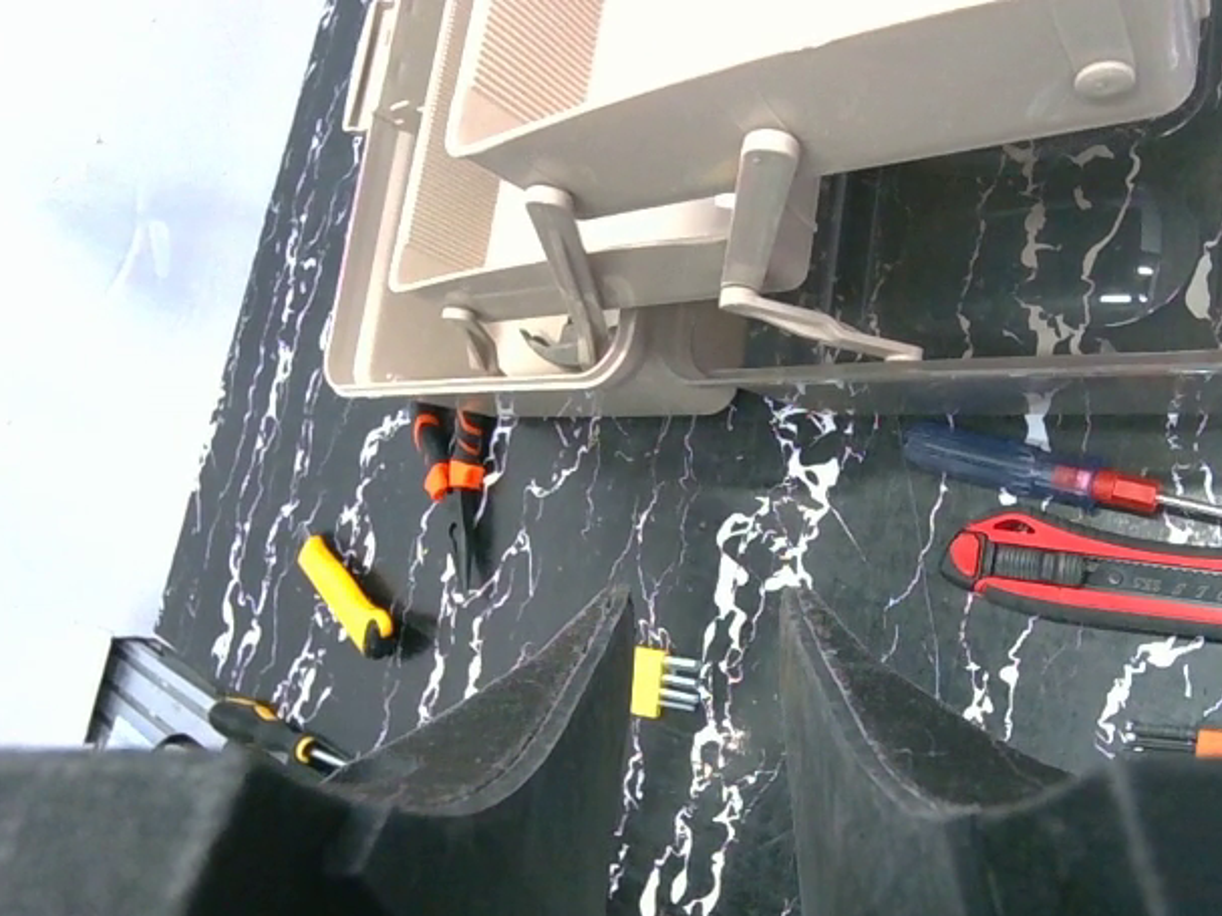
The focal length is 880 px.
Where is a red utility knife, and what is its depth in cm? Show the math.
Location: (1065, 572)
Edges: (1181, 635), (1194, 547)
Apparent size = √((1194 − 1181)² + (635 − 547)²) = 89 px
True size ≈ 3.2 cm
Distance from the camera = focal length × true size ÷ apparent size = 880 × 3.2 ÷ 89 = 31.6 cm
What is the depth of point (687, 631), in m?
0.440
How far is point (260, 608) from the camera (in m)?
0.664
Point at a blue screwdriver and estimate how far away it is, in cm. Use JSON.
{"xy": [999, 464], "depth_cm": 35.3}
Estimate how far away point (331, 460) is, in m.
0.647
